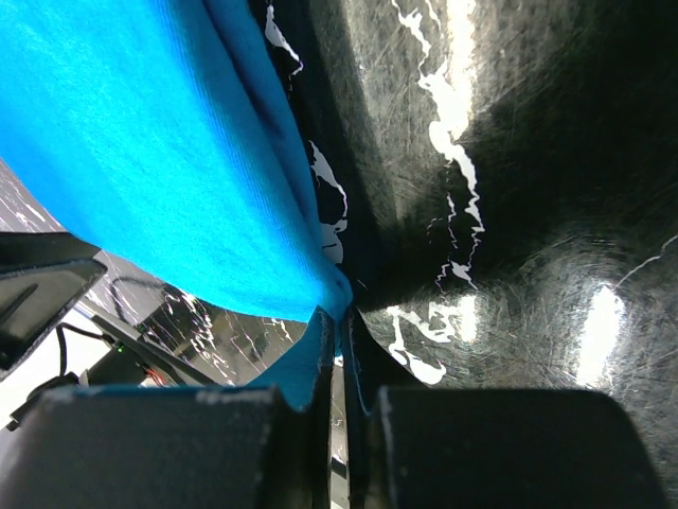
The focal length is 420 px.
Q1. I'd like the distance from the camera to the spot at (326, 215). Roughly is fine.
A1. 12cm

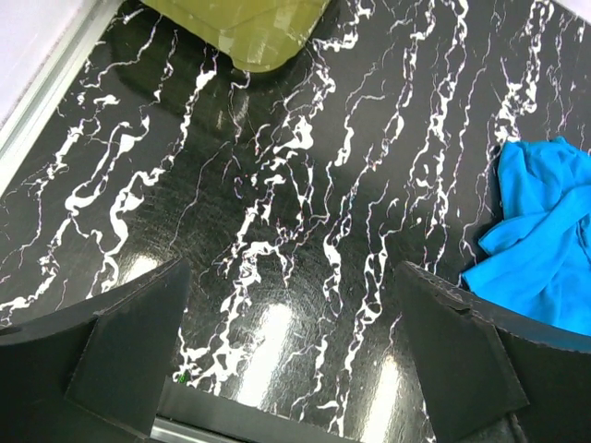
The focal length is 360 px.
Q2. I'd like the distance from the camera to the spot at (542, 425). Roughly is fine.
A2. 7cm

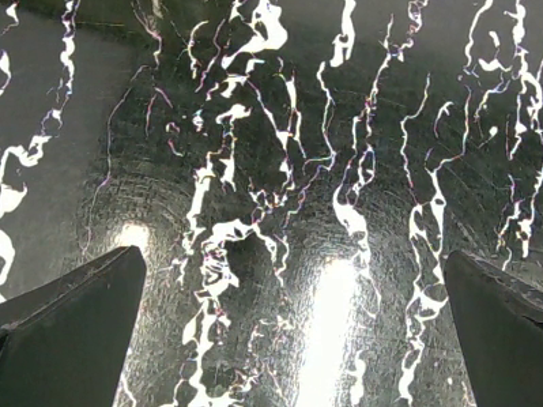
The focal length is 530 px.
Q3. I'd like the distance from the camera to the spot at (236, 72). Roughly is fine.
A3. 35cm

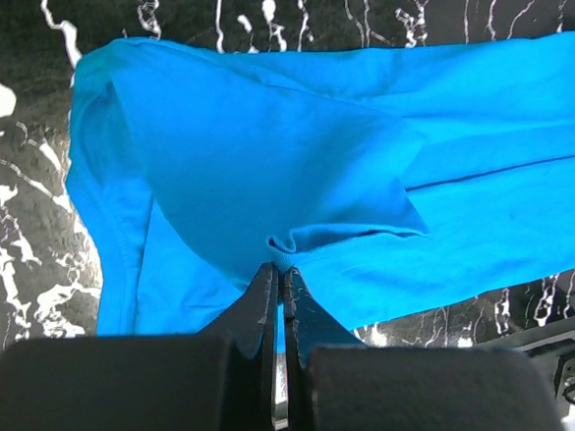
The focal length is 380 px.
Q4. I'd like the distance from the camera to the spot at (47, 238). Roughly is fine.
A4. 26cm

